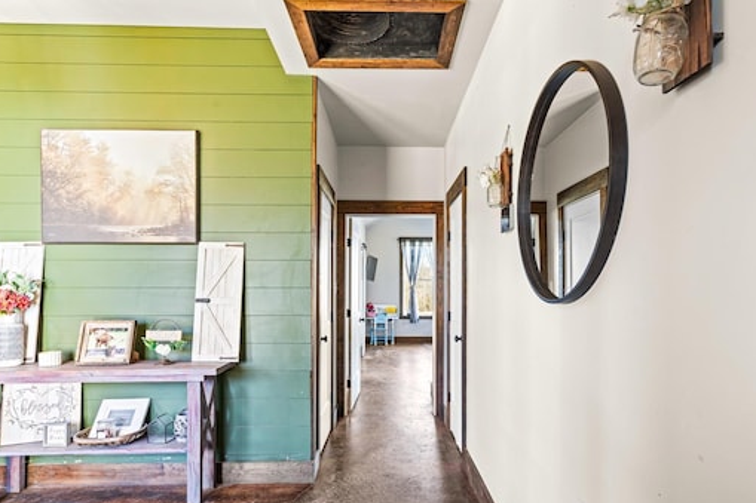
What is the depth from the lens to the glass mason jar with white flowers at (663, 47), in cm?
87.0
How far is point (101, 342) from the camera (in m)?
2.922
